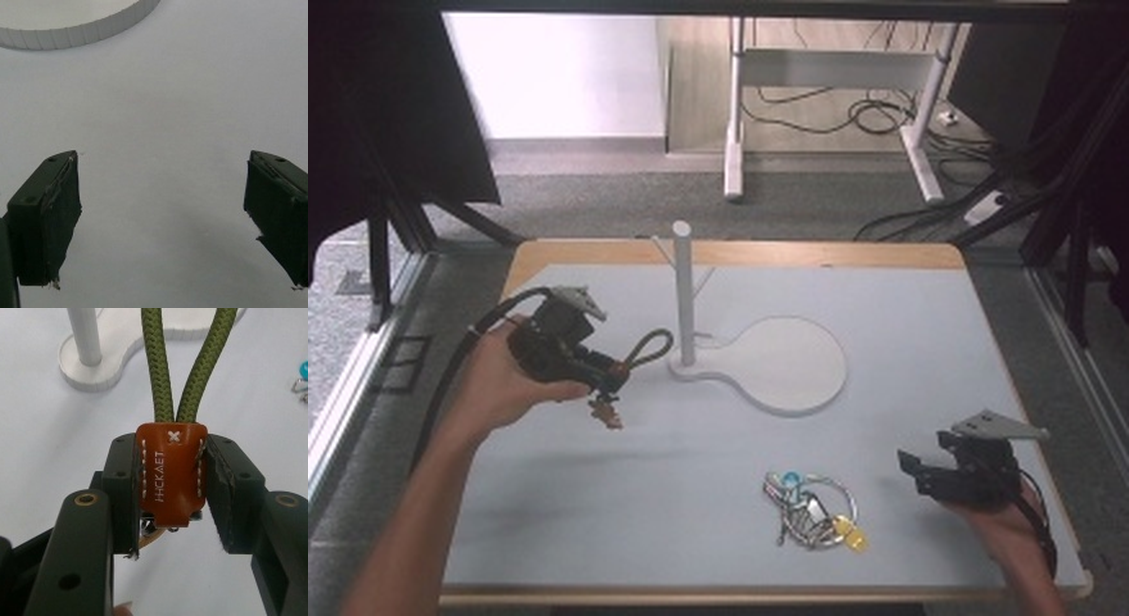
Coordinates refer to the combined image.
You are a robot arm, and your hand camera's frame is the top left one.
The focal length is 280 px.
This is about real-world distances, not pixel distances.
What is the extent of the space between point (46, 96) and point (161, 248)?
11.2cm

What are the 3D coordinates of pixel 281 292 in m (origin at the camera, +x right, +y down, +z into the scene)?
(0.052, 0.057, 0.118)

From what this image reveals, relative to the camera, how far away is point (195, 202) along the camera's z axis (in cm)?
13.7

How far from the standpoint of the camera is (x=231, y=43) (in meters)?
0.19

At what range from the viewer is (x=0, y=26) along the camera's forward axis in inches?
7.17

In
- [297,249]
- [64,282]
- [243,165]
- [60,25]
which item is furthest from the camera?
[60,25]

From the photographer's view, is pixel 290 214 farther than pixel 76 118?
No

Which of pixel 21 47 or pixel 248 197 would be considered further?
pixel 21 47

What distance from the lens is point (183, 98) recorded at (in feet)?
0.56

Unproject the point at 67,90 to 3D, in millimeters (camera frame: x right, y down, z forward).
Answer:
(-54, -39, 172)

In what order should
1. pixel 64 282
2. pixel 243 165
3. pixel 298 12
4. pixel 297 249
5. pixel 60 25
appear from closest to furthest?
pixel 297 249
pixel 64 282
pixel 243 165
pixel 60 25
pixel 298 12

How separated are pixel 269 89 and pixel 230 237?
0.10 m

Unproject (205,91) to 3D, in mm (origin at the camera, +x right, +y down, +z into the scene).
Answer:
(31, -37, 173)

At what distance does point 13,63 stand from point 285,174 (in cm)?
17.9

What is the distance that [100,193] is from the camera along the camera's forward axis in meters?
0.14

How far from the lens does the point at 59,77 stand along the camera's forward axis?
0.582 feet

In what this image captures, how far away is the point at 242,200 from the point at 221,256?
1.15 inches

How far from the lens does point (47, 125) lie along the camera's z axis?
158 millimetres

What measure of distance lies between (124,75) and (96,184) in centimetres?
7.7

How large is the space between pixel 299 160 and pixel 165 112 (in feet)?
0.24

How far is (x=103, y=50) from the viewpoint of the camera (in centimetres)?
19.0

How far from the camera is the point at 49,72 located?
180mm
